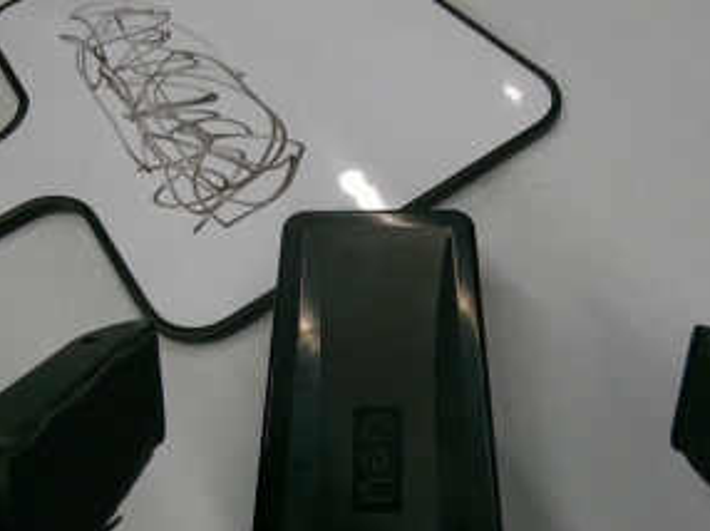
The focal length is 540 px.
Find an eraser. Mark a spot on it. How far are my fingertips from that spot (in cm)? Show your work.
Where the fingertips would meet: pixel (404, 329), depth ~ 11.2 cm
Eraser: pixel (376, 410), depth ~ 11.4 cm
Forward = object depth - fingertip depth = 11.4 - 11.2 = 0.2 cm
Right of the fingertips ~ -0.6 cm
Down from the fingertips ~ 1.7 cm
Total distance = sqrt(forward**2 + right**2 + down**2) = sqrt(0.2**2 + (-0.6)**2 + 1.7**2) = 1.8 cm
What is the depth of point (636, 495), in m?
0.13
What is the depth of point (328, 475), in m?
0.11
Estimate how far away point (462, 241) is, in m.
0.13
